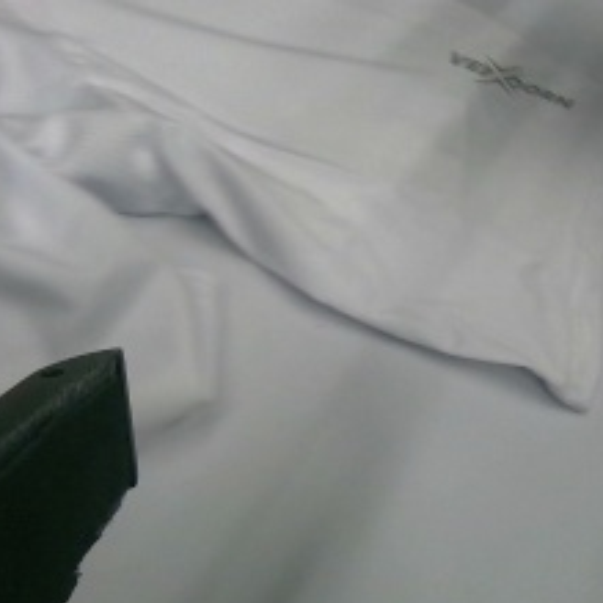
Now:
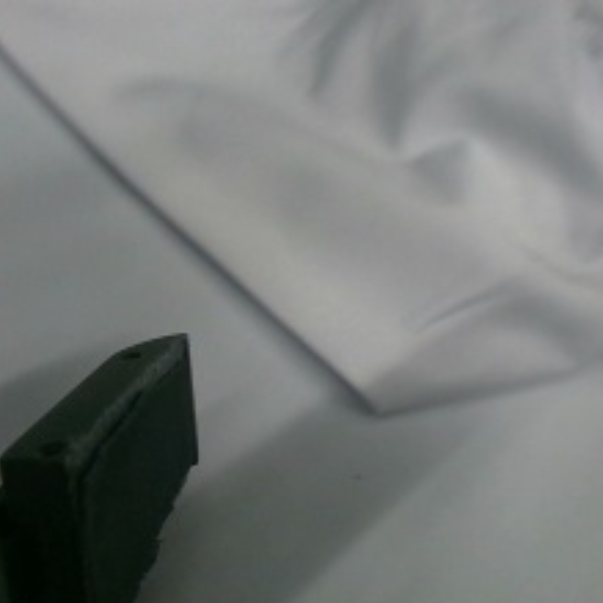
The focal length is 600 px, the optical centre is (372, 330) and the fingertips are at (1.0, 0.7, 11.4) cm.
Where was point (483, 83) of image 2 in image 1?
out of view
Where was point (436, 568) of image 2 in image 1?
out of view
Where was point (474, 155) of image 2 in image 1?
out of view
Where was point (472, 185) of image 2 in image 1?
out of view
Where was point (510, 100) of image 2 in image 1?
out of view
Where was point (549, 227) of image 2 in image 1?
[24, 347]
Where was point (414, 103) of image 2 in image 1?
out of view
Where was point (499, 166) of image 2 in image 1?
out of view
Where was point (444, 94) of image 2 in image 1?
out of view
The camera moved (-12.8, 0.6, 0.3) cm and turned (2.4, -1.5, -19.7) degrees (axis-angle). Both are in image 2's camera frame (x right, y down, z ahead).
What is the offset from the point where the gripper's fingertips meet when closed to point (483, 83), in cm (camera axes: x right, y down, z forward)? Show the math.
Match in image 1: out of view, so can't triangulate
Depth ≈ 15.3 cm
Right of the camera = (x − centre x) × depth / focal length = (483 − 372) × 15.3 / 600 = 2.8 cm
Down from the camera = (y − centre y) × depth / focal length = (83 − 330) × 15.3 / 600 = -6.3 cm
Offset = (right, down, depth) − fingertips = (2.8, -6.3, 15.3) − (1.0, 0.7, 11.4) = (1.8, -7.0, 3.9) cm
Between the fingers? no
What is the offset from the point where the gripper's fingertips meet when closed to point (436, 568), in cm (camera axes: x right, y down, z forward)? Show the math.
Match in image 1: out of view, so can't triangulate
Depth ≈ 13.0 cm
Right of the camera = (x − centre x) × depth / focal length = (436 − 372) × 13.0 / 600 = 1.4 cm
Down from the camera = (y − centre y) × depth / focal length = (568 − 330) × 13.0 / 600 = 5.2 cm
Offset = (right, down, depth) − fingertips = (1.4, 5.2, 13.0) − (1.0, 0.7, 11.4) = (0.4, 4.5, 1.6) cm
Between the fingers? no
